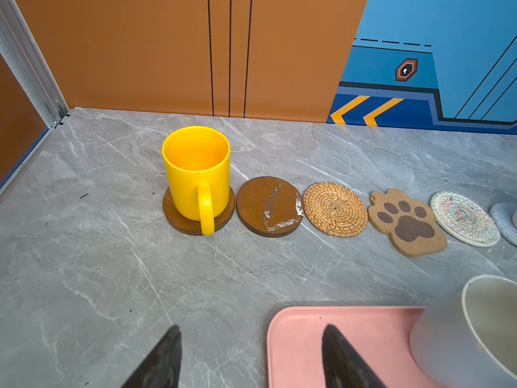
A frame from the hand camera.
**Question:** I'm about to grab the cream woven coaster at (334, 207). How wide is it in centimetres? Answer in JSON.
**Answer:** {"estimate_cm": 10.6}

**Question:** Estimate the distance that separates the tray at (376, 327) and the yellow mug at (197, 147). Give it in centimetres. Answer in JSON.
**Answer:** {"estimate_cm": 30.9}

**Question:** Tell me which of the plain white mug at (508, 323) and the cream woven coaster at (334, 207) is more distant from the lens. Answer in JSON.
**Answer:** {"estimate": "cream woven coaster"}

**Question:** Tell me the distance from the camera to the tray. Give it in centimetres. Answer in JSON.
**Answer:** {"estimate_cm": 28.0}

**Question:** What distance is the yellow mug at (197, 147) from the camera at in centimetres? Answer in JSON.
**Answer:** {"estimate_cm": 32.1}

